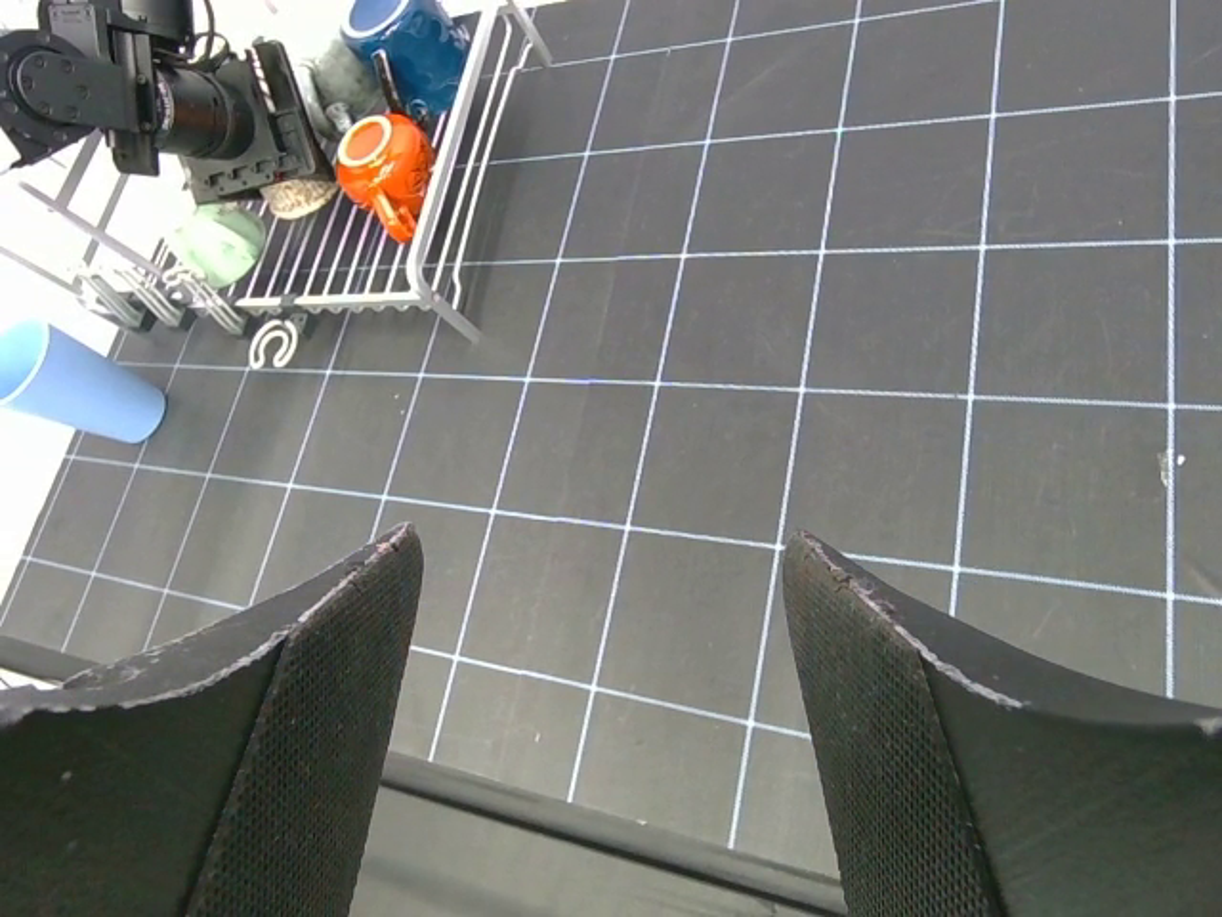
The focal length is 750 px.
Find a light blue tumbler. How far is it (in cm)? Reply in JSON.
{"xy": [52, 381], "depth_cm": 63.2}
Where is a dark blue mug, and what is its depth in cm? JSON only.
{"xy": [422, 42], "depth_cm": 61.5}
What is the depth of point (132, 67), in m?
0.448
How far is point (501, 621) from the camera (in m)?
0.527
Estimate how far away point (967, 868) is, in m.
0.075
